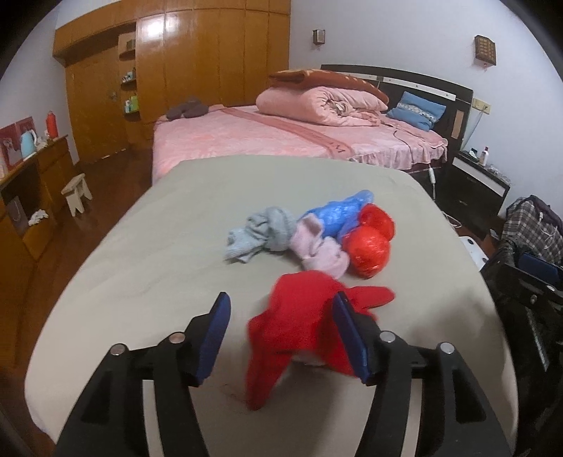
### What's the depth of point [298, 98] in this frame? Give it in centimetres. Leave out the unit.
96.8

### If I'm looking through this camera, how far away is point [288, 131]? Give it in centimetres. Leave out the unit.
87.9

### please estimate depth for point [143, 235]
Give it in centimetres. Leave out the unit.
24.7

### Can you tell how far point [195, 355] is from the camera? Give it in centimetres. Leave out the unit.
6.6

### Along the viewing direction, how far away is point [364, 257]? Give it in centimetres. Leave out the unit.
18.7

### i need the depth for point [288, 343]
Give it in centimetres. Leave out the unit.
11.6

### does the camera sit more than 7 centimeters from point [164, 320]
yes

